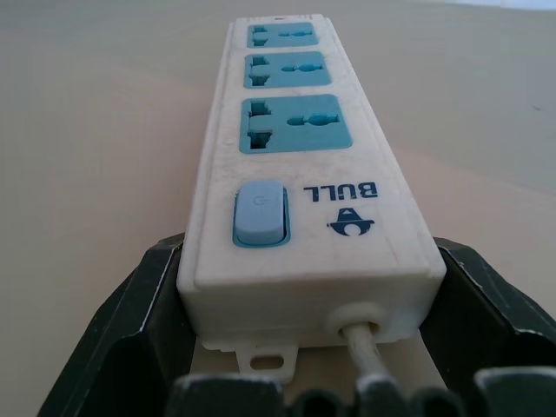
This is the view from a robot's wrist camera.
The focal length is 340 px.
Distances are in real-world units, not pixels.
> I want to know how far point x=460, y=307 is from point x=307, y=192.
40 mm
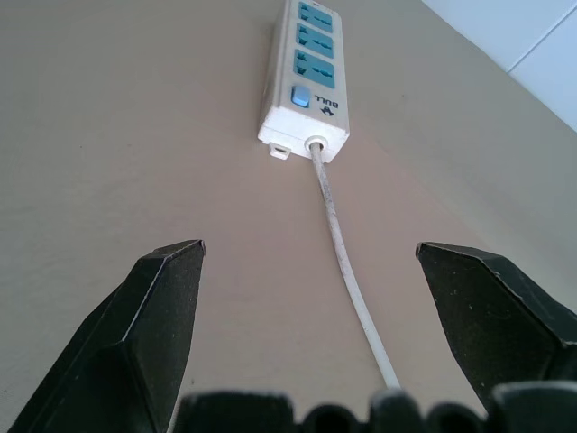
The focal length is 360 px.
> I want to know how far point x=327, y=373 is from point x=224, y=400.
175 mm
